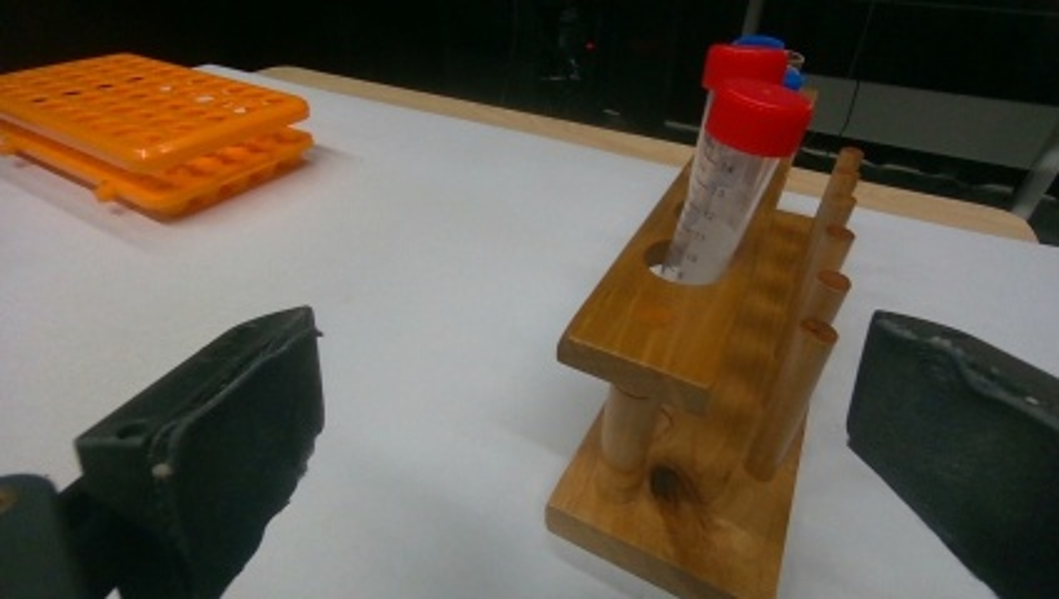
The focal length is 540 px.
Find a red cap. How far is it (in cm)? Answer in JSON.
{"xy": [760, 118], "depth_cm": 11.2}
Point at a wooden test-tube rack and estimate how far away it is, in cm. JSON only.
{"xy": [708, 353], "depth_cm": 12.1}
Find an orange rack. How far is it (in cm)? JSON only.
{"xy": [166, 133], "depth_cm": 32.5}
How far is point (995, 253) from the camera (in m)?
0.312
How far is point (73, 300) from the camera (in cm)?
27.2
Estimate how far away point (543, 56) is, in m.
1.688
